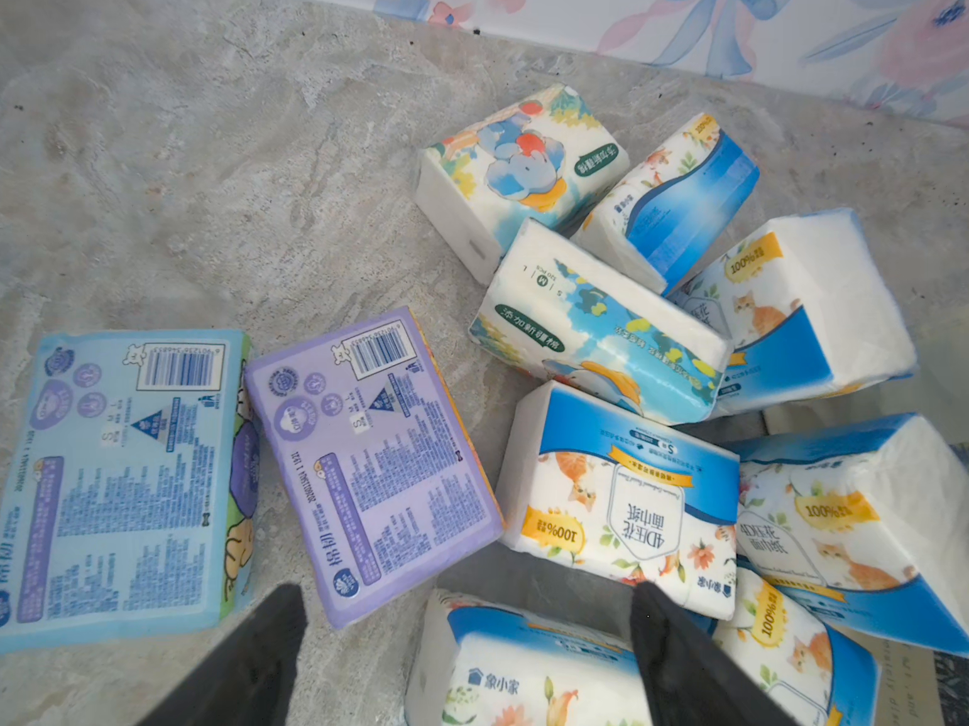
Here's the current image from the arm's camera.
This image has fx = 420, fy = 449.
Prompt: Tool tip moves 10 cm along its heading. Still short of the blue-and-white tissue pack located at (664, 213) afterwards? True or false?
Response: true

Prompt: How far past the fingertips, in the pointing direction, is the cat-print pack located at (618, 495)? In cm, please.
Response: 11.2 cm

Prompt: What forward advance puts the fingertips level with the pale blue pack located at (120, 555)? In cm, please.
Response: 6.9 cm

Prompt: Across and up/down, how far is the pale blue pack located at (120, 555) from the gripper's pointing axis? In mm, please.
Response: 156 mm to the left, 70 mm down

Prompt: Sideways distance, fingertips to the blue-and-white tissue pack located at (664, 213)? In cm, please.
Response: 12.5 cm to the right

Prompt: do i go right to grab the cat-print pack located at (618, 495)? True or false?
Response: true

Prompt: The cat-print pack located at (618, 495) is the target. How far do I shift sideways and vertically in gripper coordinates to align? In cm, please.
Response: 8.2 cm to the right, 7.9 cm down

